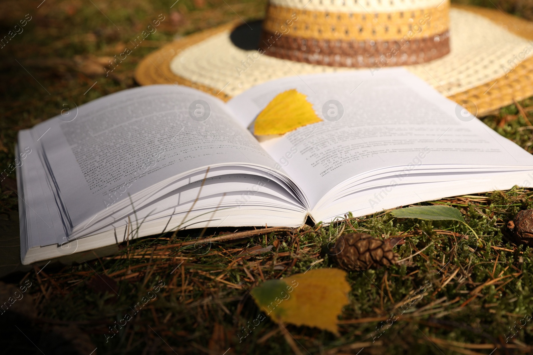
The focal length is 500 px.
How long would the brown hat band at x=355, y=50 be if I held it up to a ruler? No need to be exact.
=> 18 cm
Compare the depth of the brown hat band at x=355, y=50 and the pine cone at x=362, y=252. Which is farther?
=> the brown hat band
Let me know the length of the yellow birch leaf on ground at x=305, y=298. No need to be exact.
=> 5 cm
